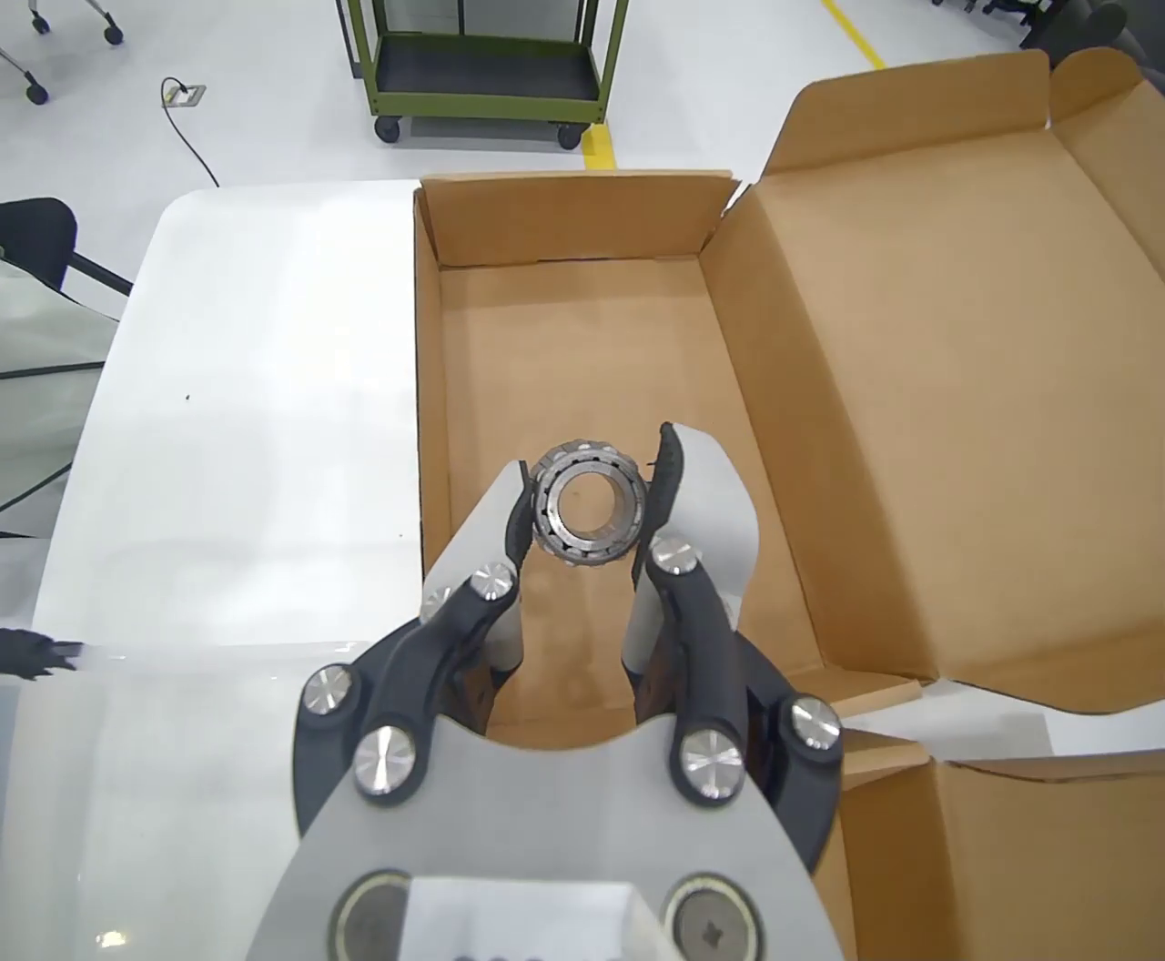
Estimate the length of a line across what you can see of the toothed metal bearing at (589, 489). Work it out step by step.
Actual span ≈ 3.5 cm
Endpoints: (589, 440), (589, 565)
Span in pixels = 565 - 440 = 125 px
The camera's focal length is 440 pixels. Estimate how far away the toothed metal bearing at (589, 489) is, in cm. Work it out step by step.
Depth = focal length × actual span / span in pixels = 440 × 3.5 / 125 = 12.3 cm
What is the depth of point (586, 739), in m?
0.183
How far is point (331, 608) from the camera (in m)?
0.231
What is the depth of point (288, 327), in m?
0.291
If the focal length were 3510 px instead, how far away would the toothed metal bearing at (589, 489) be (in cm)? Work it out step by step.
Depth = focal length × actual span / span in pixels = 3510 × 3.5 / 125 = 98.3 cm
